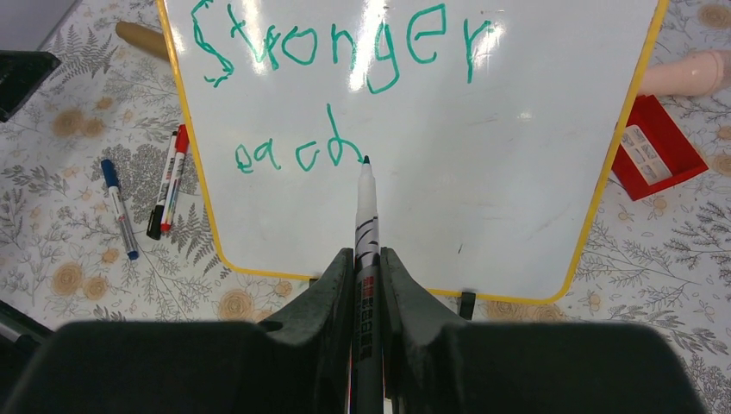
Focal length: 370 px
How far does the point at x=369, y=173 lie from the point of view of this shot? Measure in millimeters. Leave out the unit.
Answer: 175
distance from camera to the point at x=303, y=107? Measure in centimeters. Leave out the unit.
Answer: 29.9
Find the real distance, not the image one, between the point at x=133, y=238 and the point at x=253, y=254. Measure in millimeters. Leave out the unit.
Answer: 174
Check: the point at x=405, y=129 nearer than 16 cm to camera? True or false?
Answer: false
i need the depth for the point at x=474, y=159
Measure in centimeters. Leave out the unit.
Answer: 29.2
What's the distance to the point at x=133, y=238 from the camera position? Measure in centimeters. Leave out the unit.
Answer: 44.4
